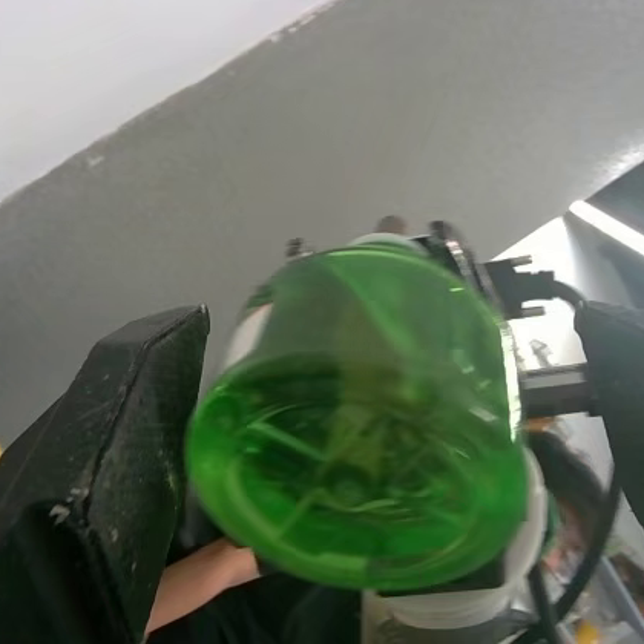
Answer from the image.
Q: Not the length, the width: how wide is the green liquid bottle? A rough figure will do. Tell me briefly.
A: roughly 0.04 metres
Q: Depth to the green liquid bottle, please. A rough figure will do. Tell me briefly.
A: 0.07 metres, roughly.
